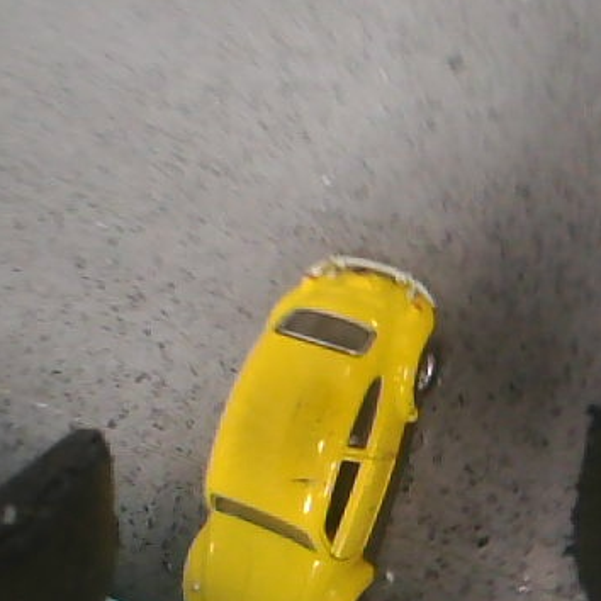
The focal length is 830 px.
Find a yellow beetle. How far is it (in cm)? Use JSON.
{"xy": [342, 364], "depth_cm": 19.9}
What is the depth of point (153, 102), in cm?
28.3
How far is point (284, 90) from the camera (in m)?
0.266
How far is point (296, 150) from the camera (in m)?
0.259
